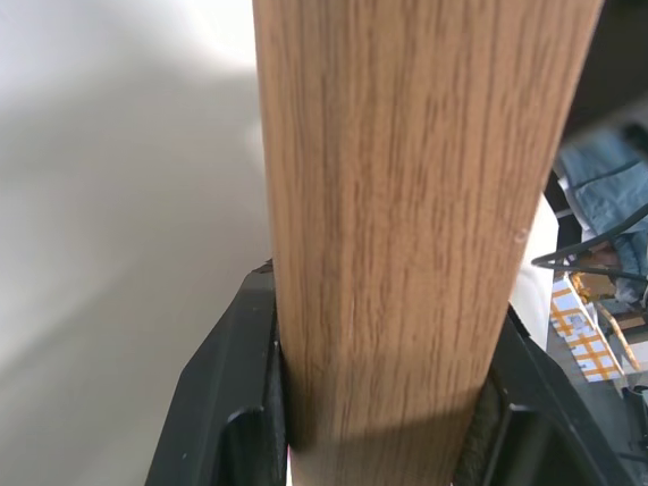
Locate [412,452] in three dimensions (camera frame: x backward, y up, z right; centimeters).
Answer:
(-6.9, -3.3, 1.4)

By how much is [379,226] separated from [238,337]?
0.03 meters

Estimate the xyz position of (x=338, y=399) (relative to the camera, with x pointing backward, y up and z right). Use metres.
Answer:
(-0.063, -0.022, 0.002)

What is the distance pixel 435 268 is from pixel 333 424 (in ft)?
0.09

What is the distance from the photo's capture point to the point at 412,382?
2.41 inches

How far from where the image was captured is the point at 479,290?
0.06 m

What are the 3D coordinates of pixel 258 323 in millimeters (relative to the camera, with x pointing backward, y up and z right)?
(-68, -12, -10)

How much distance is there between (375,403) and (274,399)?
1.4cm

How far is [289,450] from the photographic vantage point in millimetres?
76

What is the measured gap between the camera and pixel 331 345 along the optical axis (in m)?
0.06

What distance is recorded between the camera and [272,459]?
0.200 ft

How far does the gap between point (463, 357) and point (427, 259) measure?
0.051 feet

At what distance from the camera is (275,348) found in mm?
67

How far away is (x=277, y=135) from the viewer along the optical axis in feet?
0.18

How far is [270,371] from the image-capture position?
0.06 m

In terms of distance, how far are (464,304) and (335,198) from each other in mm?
22

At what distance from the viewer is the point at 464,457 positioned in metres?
0.07
